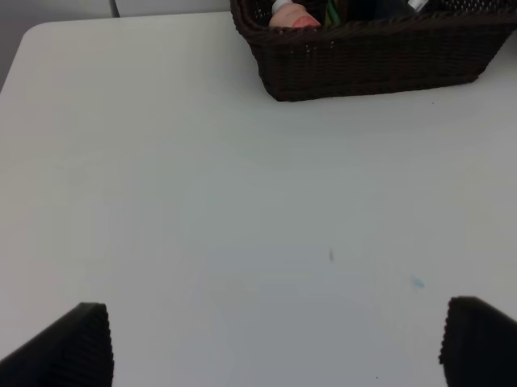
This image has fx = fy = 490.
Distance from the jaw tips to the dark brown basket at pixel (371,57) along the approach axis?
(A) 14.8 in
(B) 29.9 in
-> A
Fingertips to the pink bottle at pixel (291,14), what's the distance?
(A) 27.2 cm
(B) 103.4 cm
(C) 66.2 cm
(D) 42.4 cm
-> D
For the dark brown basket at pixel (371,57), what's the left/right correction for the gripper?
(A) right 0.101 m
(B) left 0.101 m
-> A
